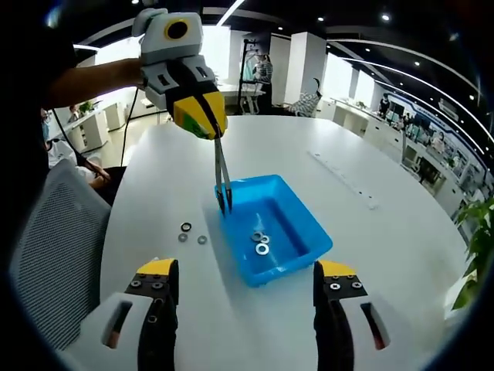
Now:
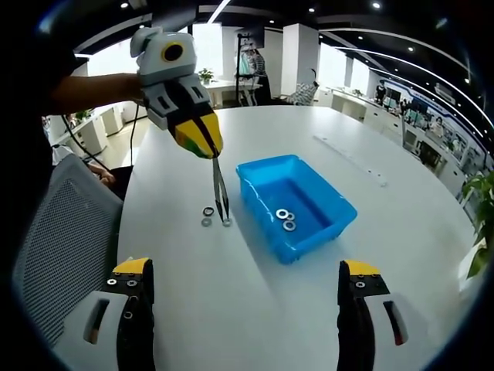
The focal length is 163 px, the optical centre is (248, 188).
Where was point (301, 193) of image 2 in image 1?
[281, 215]
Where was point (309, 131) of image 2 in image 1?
[304, 145]
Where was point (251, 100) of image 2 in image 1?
[253, 107]
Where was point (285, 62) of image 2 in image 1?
[291, 70]
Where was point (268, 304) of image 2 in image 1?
[231, 323]
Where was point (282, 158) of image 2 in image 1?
[265, 178]
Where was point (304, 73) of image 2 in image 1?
[308, 82]
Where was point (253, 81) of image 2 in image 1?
[256, 88]
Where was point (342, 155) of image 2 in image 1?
[333, 174]
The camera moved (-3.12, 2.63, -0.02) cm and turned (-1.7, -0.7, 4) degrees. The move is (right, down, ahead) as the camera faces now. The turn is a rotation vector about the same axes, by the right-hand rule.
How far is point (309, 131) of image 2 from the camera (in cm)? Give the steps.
Match in image 1: (304, 145)
Lens distortion: too large to triangulate
Depth by eye ≈ 55.1 cm
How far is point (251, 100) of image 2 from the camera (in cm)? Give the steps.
Match in image 1: (253, 107)
Lens distortion: too large to triangulate
Depth by eye ≈ 220.0 cm
